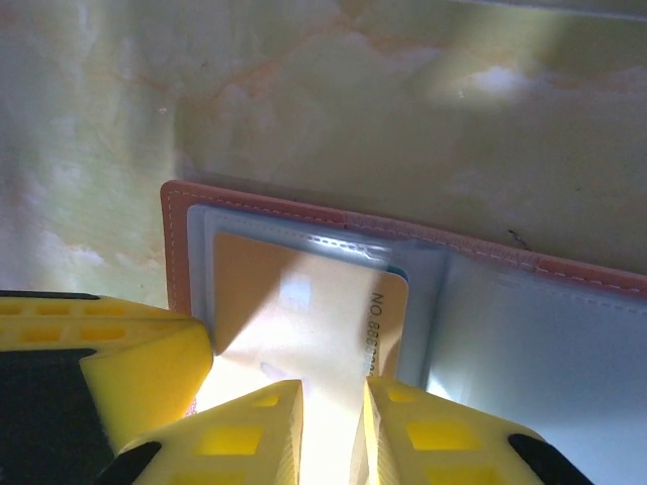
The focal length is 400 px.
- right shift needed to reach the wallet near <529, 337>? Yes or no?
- Yes.
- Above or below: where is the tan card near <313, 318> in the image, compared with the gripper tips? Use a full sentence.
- In the image, the tan card near <313, 318> is above the gripper tips.
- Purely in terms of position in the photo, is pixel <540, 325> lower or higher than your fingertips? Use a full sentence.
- Pixel <540, 325> is higher in the photo.
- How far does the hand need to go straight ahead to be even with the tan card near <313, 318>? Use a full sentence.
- The along-axis distance from the fingertips to the tan card near <313, 318> works out to 1.2 centimeters.
